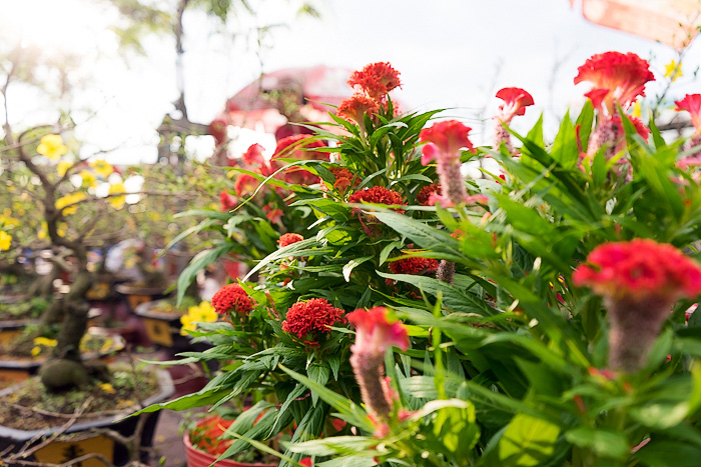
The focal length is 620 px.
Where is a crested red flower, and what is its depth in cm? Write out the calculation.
Location: (615, 79)
Edge pixels: (575, 81), (654, 76)
Apparent size = sqrt((654 - 575)^2 + (81 - 76)^2) = 79 px
Actual size: about 7.6 cm
Depth = focal length * actual size / apparent size = 620 * 7.6 / 79 = 59.6 cm
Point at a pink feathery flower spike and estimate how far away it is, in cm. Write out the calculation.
Location: (375, 356)
Edge pixels: (375, 308), (376, 417)
Apparent size = sqrt((376 - 375)^2 + (417 - 308)^2) = 109 px
Actual size: about 8.9 cm
Depth = focal length * actual size / apparent size = 620 * 8.9 / 109 = 50.6 cm
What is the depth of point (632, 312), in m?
0.413
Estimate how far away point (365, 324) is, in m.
0.511
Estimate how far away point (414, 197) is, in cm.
86.9
